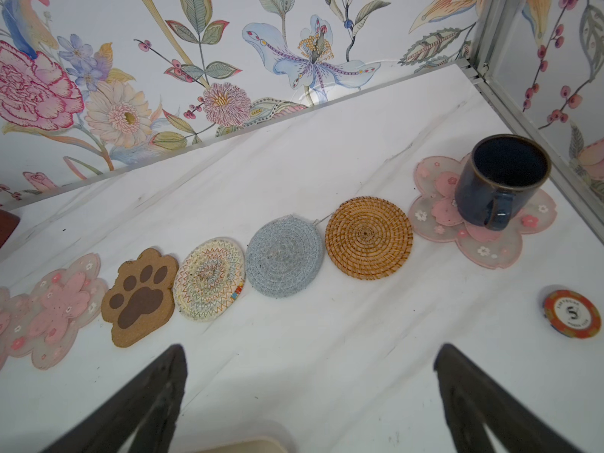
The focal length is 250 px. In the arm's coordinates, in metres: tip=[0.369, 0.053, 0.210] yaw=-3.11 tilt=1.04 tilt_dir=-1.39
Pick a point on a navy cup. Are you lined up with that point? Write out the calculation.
Navy cup: pixel (507, 167)
Going straight down, the gripper lands at: (351, 374)
Error right in the picture ≈ 0.185 m
Error up in the picture ≈ 0.172 m
Picture right, in the arm's axes = (cos(yaw), sin(yaw)) = (cos(-3.11), sin(-3.11)) = (-1.000, -0.032)
Picture up, in the arm's axes = (-sin(yaw), cos(yaw)) = (0.032, -1.000)
Move = error right × picture right + error up × picture up = 0.185 × (-1.000, -0.032) + 0.172 × (0.032, -1.000) = (-0.179, -0.178) m
Goal = tip + move = (0.369, 0.053) + (-0.179, -0.178) = (0.190, -0.125) m
Length of the move = √((-0.179)² + (-0.178)²) = 0.252 m
Lined up (within 0.02 m)? 0.252 ≥ 0.02, so no
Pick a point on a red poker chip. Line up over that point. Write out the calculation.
Red poker chip: pixel (570, 312)
Going straight down, the gripper lands at: (351, 374)
Error right in the picture ≈ 0.204 m
Error up in the picture ≈ 0.044 m
Picture right, in the arm's axes = (cos(yaw), sin(yaw)) = (cos(-3.11), sin(-3.11)) = (-1.000, -0.032)
Picture up, in the arm's axes = (-sin(yaw), cos(yaw)) = (0.032, -1.000)
Move = error right × picture right + error up × picture up = 0.204 × (-1.000, -0.032) + 0.044 × (0.032, -1.000) = (-0.203, -0.051) m
Goal = tip + move = (0.369, 0.053) + (-0.203, -0.051) = (0.166, 0.002) m
Length of the move = √((-0.203)² + (-0.051)²) = 0.209 m
Lined up already (within 0.02 m)? 0.209 ≥ 0.02, so no
